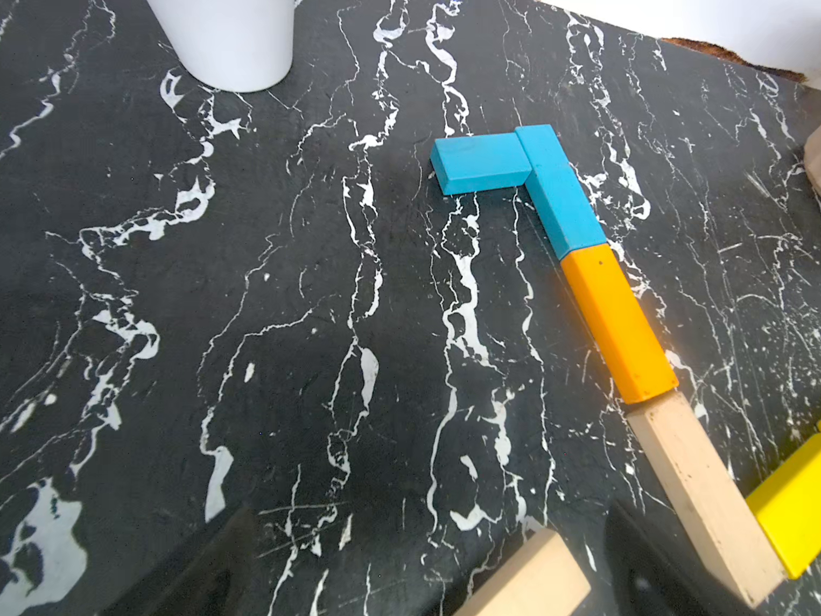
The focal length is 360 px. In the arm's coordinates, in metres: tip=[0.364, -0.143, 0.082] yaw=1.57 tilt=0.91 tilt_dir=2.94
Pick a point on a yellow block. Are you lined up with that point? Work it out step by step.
Yellow block: pixel (805, 501)
Where the gripper would land if lowered straight down: (390, 506)
Gap right in the picture: about 0.211 m
Gap up in the picture: about 0.000 m
Picture right, in the arm's axes = (cos(yaw), sin(yaw)) = (cos(1.57), sin(1.57)) = (0.001, 1.000)
Picture up, in the arm's axes = (-sin(yaw), cos(yaw)) = (-1.000, 0.001)
Move = gap right * picture right + gap up * picture up = 0.211 * (0.001, 1.000) + 0.000 * (-1.000, 0.001) = (0.000, 0.211) m
Target = tip + move = (0.364, -0.143) + (0.000, 0.211) = (0.364, 0.068) m
Length of the move = sqrt(0.000^2 + 0.211^2) = 0.211 m
Lined up (within 0.02 m)? 0.211 >= 0.02, so no
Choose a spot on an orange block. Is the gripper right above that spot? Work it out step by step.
Orange block: pixel (632, 353)
Where the gripper would land if lowered straight down: (390, 506)
Gap right in the picture: about 0.126 m
Gap up in the picture: about 0.068 m
Picture right, in the arm's axes = (cos(yaw), sin(yaw)) = (cos(1.57), sin(1.57)) = (0.001, 1.000)
Picture up, in the arm's axes = (-sin(yaw), cos(yaw)) = (-1.000, 0.001)
Move = gap right * picture right + gap up * picture up = 0.126 * (0.001, 1.000) + 0.068 * (-1.000, 0.001) = (-0.068, 0.126) m
Target = tip + move = (0.364, -0.143) + (-0.068, 0.126) = (0.296, -0.017) m
Length of the move = sqrt((-0.068)^2 + 0.126^2) = 0.143 m
Lined up (within 0.02 m)? 0.143 >= 0.02, so no
